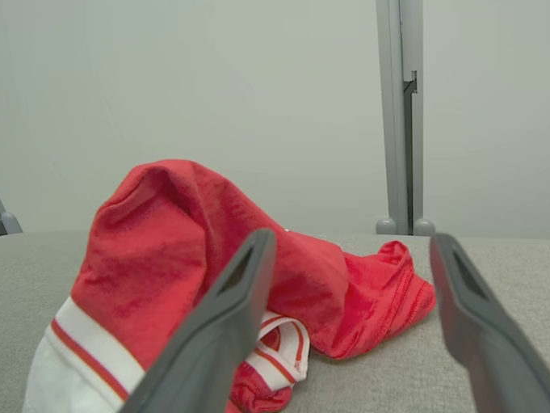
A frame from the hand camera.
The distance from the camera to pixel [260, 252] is 97 mm.
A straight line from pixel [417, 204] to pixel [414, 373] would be 488 mm long.
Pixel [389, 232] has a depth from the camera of 718 mm.
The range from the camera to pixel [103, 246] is 177 mm.
